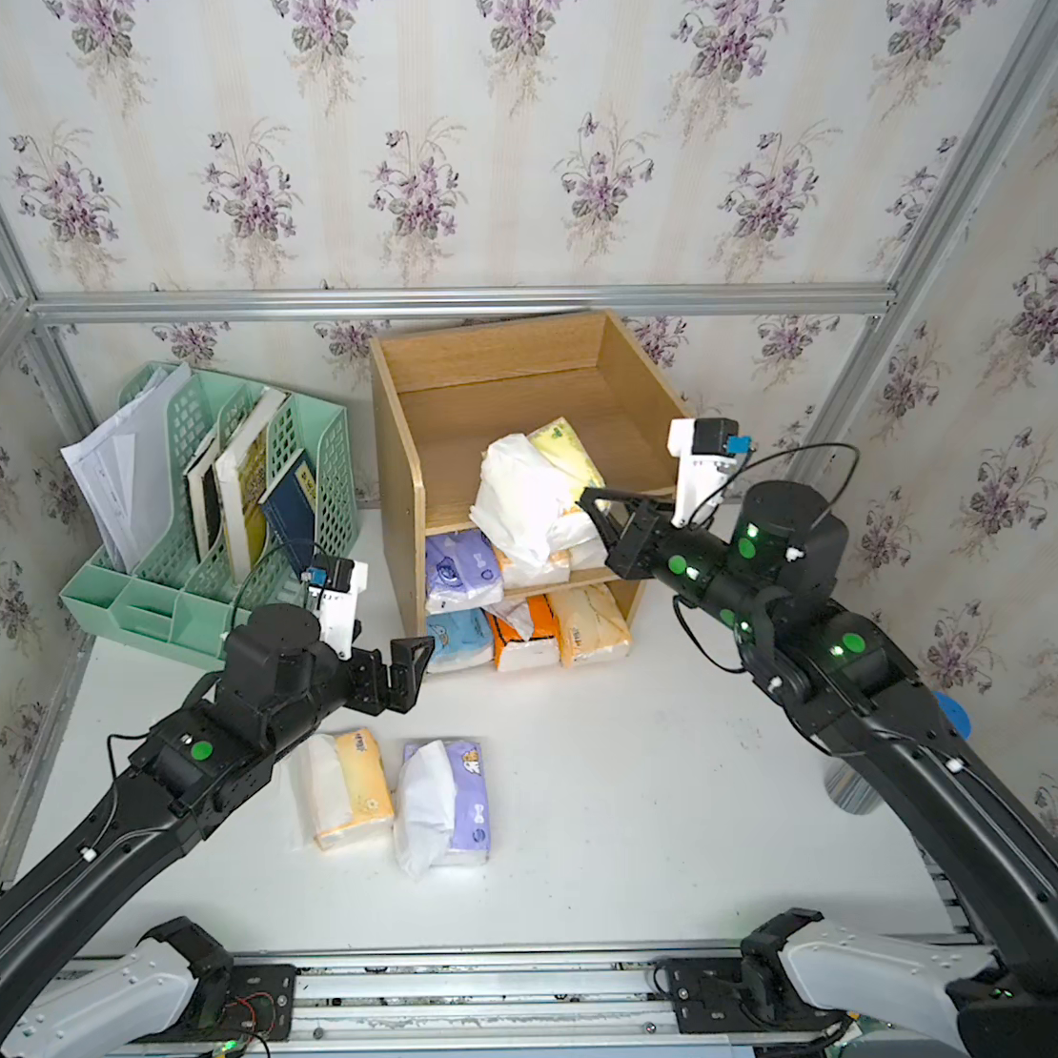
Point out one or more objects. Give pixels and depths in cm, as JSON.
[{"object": "white paper stack", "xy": [125, 469], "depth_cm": 93.1}, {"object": "yellow cover book", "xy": [242, 468], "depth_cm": 91.8}, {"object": "dark blue book", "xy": [291, 504], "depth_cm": 103.0}, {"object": "white cover book", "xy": [203, 477], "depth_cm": 97.4}]
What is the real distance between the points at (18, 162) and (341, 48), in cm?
41.2
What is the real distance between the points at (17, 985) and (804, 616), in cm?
56.5
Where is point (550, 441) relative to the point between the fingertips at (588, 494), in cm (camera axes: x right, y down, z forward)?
-3.1, -5.6, 3.2
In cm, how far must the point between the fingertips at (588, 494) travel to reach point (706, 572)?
14.5
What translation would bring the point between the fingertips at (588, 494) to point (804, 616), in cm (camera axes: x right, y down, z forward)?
12.2, 10.6, -15.8
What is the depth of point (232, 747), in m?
0.519
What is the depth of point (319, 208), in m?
0.892
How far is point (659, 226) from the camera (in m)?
0.920
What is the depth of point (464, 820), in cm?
81.7
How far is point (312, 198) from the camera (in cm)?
88.7
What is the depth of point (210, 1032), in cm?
71.9
